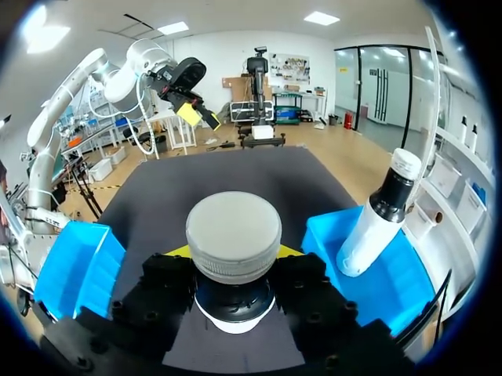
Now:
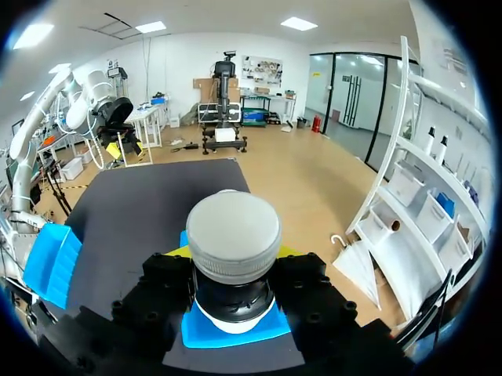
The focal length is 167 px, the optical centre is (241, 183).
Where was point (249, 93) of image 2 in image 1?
[279, 91]
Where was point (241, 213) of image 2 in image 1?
moved
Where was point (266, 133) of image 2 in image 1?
[300, 131]
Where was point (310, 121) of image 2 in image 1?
[341, 117]
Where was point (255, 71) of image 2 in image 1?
[283, 69]
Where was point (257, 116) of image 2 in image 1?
[290, 114]
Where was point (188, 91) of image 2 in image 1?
[218, 91]
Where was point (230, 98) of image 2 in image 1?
[265, 94]
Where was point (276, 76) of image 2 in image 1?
[304, 73]
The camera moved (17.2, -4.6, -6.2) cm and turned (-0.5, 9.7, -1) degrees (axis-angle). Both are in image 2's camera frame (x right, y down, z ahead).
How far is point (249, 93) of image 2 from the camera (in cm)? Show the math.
Match in image 1: (279, 91)
Lens distortion: too large to triangulate
Estimated depth ≈ 369.5 cm
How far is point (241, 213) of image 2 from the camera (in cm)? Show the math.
Match in image 1: it moved, so can't triangulate
Estimated depth ≈ 7.6 cm
